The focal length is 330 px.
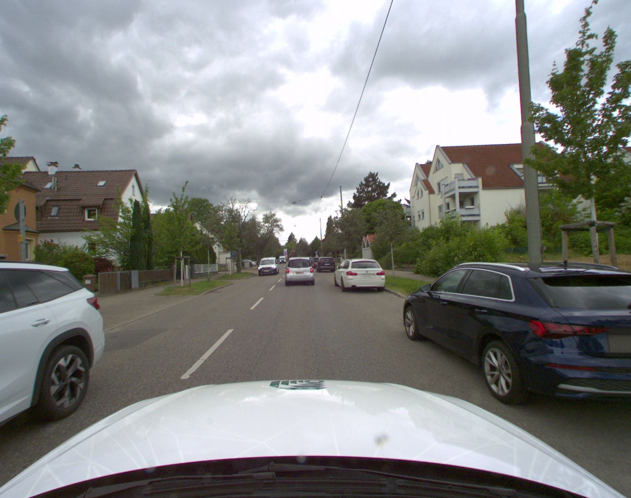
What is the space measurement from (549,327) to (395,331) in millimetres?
3780

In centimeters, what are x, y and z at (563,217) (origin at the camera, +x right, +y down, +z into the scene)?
(1823, -229, 2615)

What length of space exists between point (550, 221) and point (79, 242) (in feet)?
119

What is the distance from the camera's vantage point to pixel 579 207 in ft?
110

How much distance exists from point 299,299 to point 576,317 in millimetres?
9482

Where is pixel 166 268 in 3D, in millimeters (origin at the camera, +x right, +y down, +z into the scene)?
(-10762, 1407, 23082)

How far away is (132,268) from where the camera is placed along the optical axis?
1939 cm

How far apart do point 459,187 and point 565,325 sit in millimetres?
32657

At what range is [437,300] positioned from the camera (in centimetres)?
507

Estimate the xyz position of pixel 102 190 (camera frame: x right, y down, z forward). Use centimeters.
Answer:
(-1846, -501, 2754)

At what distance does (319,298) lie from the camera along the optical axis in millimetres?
12740

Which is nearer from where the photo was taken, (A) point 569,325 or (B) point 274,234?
(A) point 569,325

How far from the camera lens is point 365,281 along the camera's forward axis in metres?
14.2

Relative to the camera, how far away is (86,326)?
365 cm

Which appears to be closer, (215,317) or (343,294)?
(215,317)

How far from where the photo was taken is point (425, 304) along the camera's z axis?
5541mm

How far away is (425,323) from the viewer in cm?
558

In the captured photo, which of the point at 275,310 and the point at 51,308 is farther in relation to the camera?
the point at 275,310

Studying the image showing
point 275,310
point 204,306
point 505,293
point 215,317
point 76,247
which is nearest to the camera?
point 505,293

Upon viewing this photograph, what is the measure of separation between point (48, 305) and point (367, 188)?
65055 millimetres

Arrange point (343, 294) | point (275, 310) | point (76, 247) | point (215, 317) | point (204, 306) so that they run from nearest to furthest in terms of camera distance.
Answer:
1. point (215, 317)
2. point (275, 310)
3. point (204, 306)
4. point (343, 294)
5. point (76, 247)

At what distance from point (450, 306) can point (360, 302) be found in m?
6.61

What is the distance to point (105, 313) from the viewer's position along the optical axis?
419 centimetres
